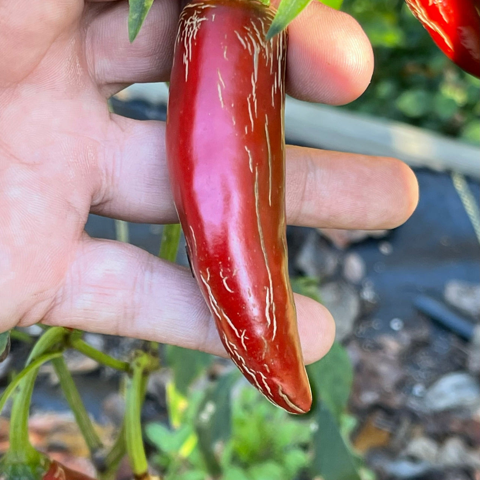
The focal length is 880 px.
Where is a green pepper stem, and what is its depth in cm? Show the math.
Position in the image: (26, 397)
Edges: (14, 456), (49, 329)
Span in the image = √((49 - 14)² + (456 - 329)²) = 132 px
Actual span ≈ 3.8 cm
Depth = focal length × actual span / span in the image = 880 × 3.8 / 132 = 25.3 cm
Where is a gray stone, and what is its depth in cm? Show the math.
Position in the image: (341, 306)
Edges: (334, 282), (349, 334)
Span in the image = √((349 - 334)² + (334 - 282)²) = 54 px
Actual span ≈ 2.6 cm
Depth = focal length × actual span / span in the image = 880 × 2.6 / 54 = 42.4 cm
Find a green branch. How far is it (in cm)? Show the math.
Position in the image: (77, 405)
Edges: (56, 358), (96, 450)
Span in the image = √((96 - 56)² + (450 - 358)²) = 100 px
Actual span ≈ 3.1 cm
Depth = focal length × actual span / span in the image = 880 × 3.1 / 100 = 27.3 cm
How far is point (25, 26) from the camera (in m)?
0.260
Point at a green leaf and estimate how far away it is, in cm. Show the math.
Position in the image: (215, 418)
Edges: (209, 469), (224, 375)
Span in the image = √((224 - 209)² + (469 - 375)²) = 95 px
Actual span ≈ 3.4 cm
Depth = focal length × actual span / span in the image = 880 × 3.4 / 95 = 31.5 cm
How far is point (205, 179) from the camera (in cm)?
23.5
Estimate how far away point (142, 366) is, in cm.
27.1
